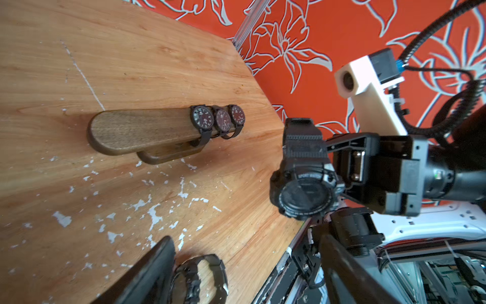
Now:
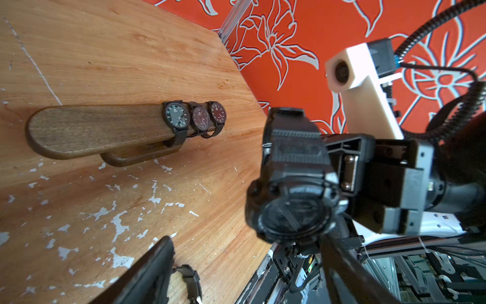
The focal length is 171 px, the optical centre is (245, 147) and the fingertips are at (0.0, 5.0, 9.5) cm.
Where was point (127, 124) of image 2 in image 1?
[162, 125]
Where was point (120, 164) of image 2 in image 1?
[154, 162]
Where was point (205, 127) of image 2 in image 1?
[226, 128]
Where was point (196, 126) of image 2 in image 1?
[219, 127]
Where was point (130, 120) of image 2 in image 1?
[165, 122]
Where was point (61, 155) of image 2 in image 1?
[113, 151]
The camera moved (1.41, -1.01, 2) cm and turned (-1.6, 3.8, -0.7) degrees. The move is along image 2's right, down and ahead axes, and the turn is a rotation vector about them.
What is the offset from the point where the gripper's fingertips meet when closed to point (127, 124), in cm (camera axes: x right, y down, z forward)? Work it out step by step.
In image 1: (162, 125)
Lens distortion: small
Corrected for the turn = (162, 125) rotated by (1.6, -3.8, 0.7) degrees = (147, 118)
Parallax in x = 147 - 127 = 20 px
Pixels from centre = 147 - 245 = -98 px
Depth = (focal length * move right - pixels from centre * move ahead) / parallax = (171 * 1.41 - (-98) * 2) / 20 = (241.11 - (-196)) / 20 = 437.11 / 20 = 21.9 cm
Right of the camera ~ -15.2 cm
Down from the camera ~ -2.8 cm
Offset = (right, down, depth) - fingertips = (-15.2, -2.8, 21.9) - (0.0, 5.0, 9.5) = (-15.2, -7.8, 12.4) cm
Would closing now pinch that exact spot? no
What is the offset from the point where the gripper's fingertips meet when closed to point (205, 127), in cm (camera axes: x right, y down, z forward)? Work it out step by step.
In image 1: (226, 128)
Lens distortion: small
Corrected for the turn = (226, 128) rotated by (1.6, -3.8, 0.7) degrees = (215, 123)
Parallax in x = 215 - 205 = 10 px
Pixels from centre = 215 - 245 = -30 px
Depth = (focal length * move right - pixels from centre * move ahead) / parallax = (171 * 1.41 - (-30) * 2) / 10 = (241.11 - (-60)) / 10 = 301.11 / 10 = 30.1 cm
Right of the camera ~ -7.2 cm
Down from the camera ~ -3.3 cm
Offset = (right, down, depth) - fingertips = (-7.2, -3.3, 30.1) - (0.0, 5.0, 9.5) = (-7.2, -8.3, 20.6) cm
Would closing now pinch that exact spot? no
